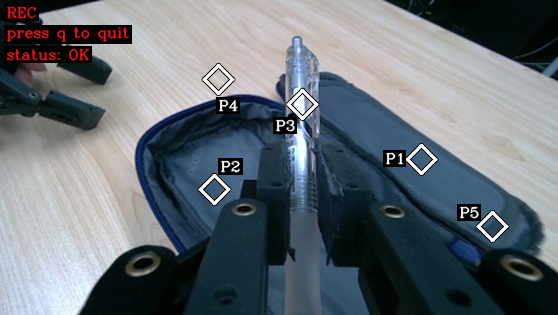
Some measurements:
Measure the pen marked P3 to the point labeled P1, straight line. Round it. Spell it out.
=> fourteen centimetres
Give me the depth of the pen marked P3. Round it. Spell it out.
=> twelve centimetres
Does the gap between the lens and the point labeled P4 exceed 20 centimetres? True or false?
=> true
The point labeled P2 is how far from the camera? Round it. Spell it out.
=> twenty-one centimetres
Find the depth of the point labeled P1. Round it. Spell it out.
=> twenty-two centimetres
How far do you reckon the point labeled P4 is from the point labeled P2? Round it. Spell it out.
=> fourteen centimetres
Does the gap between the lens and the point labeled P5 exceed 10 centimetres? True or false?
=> true
